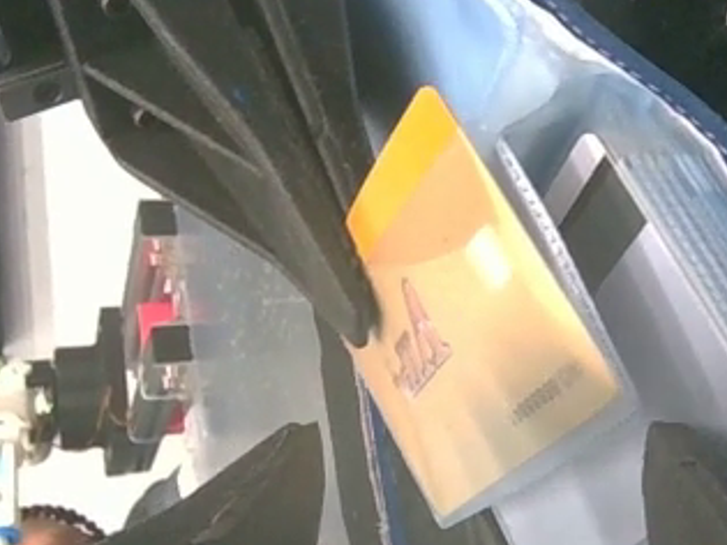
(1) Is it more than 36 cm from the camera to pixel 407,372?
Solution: no
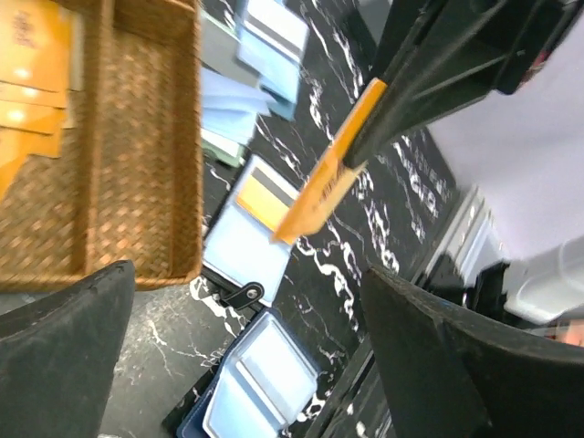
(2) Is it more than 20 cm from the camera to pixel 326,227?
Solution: yes
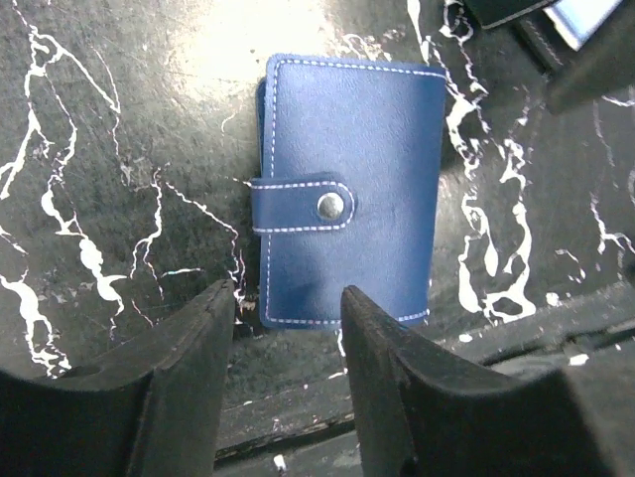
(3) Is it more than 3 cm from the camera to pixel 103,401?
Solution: yes
